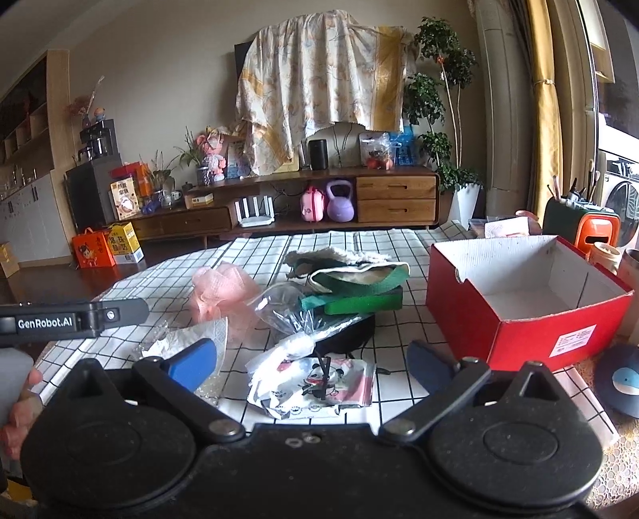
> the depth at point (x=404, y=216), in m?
About 1.716 m.
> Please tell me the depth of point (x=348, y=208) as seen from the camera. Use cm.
About 175.1 cm.
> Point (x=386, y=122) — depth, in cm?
About 165.8 cm.
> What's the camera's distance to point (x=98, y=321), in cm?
About 13.9 cm.
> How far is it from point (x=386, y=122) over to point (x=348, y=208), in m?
About 0.613 m.
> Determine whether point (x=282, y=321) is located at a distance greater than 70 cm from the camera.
No.
